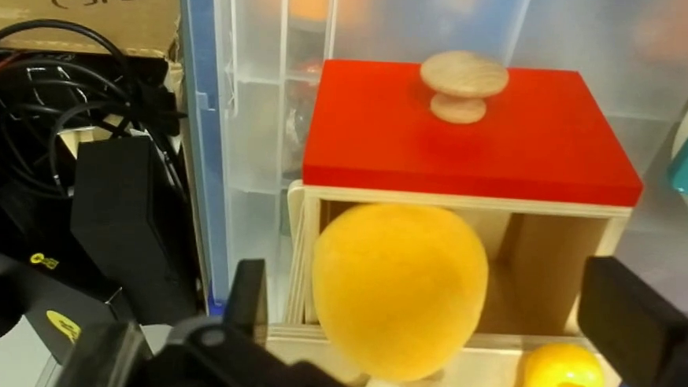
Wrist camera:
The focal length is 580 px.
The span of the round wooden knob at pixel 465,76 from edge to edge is 2.6 cm.
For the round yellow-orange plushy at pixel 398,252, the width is 6.3 cm.
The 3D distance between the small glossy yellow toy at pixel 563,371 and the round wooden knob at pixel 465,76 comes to 11.5 cm.
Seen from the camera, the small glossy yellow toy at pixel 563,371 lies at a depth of 21.4 cm.
